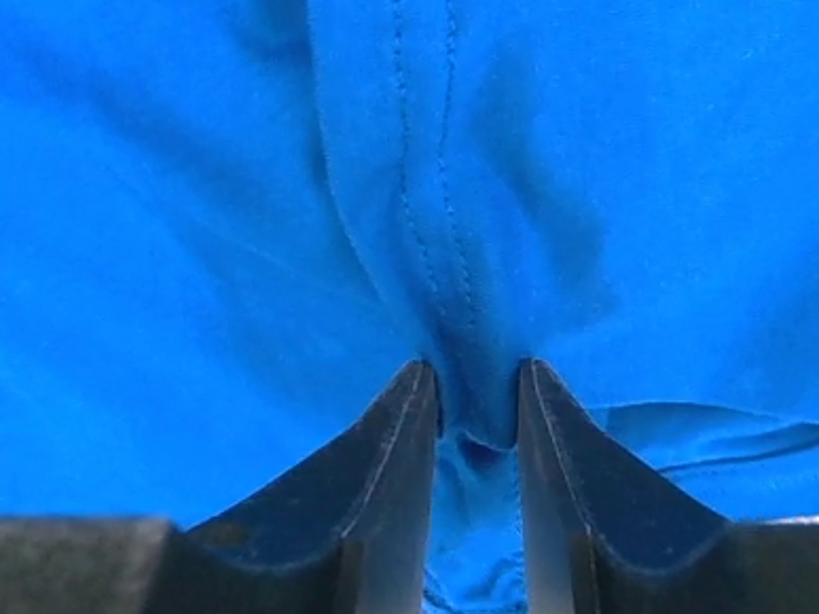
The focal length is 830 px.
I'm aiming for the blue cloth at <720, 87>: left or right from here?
right
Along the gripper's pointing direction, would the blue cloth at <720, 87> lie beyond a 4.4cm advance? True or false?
false
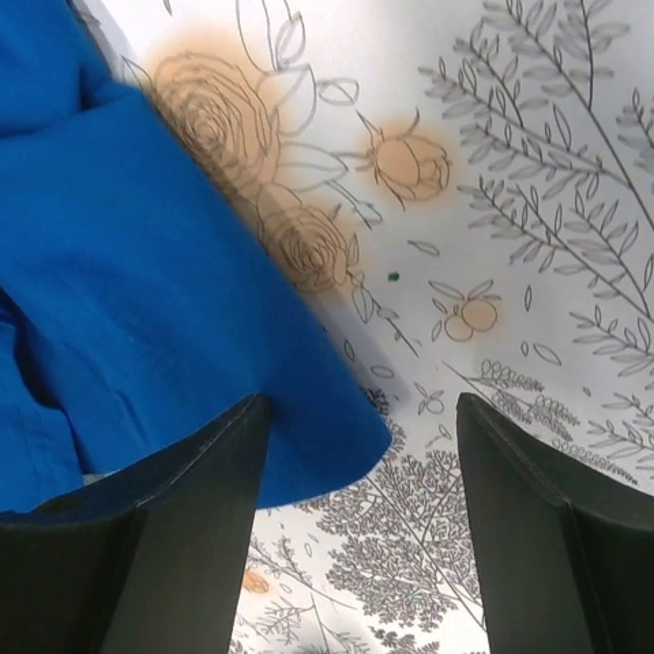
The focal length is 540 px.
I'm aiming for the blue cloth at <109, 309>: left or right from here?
left
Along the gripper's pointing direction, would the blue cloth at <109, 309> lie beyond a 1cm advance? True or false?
true
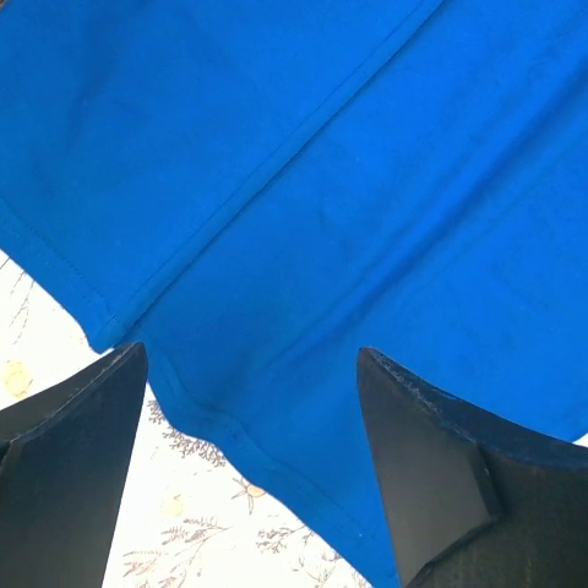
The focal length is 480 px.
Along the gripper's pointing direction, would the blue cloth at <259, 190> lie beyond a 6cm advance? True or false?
true
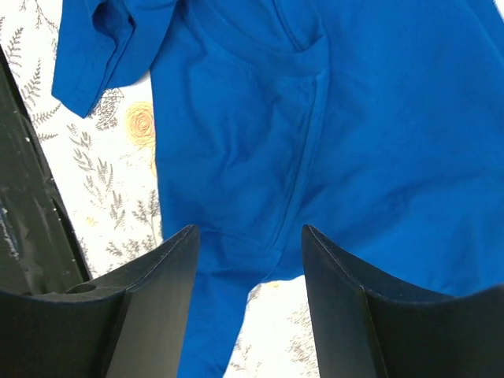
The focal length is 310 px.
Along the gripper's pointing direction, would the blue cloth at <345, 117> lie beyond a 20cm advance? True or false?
false
